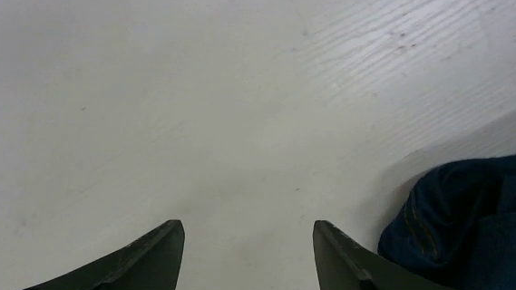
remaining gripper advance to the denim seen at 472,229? 3.2cm.
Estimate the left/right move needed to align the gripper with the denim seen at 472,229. 13.7cm right.
